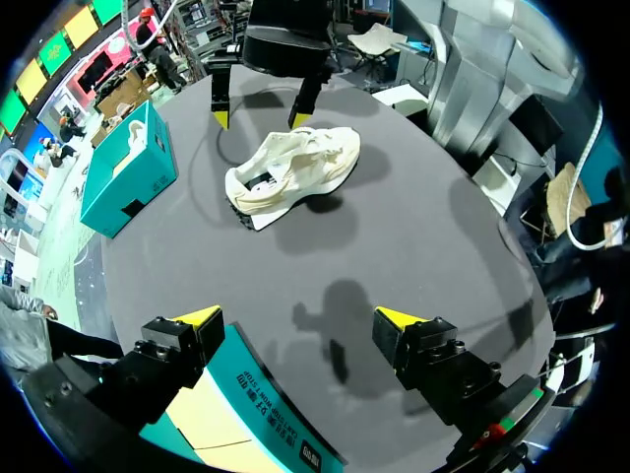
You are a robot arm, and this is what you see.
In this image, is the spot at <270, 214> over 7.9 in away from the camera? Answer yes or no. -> Yes.
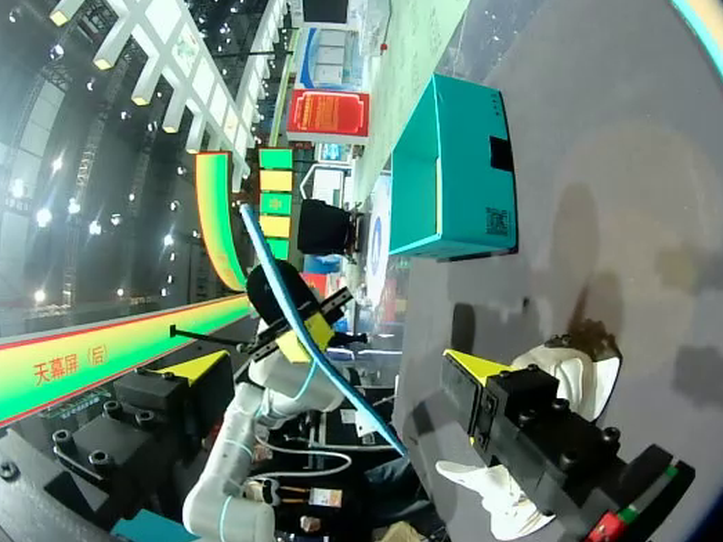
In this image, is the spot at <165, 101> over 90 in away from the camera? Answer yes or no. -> Yes.
